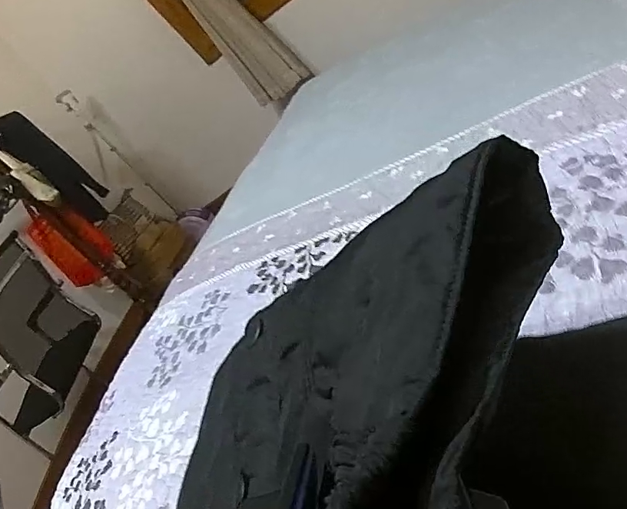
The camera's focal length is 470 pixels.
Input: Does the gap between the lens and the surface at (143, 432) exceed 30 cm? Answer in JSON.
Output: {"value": true}
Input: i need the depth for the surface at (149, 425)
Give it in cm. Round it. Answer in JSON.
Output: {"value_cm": 61}
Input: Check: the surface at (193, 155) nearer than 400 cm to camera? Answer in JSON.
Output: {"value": true}
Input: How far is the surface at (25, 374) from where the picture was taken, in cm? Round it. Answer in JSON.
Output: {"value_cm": 147}
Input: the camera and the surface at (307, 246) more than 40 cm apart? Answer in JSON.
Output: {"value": true}
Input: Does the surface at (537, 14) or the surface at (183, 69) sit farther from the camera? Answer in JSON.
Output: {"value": "surface at (183, 69)"}
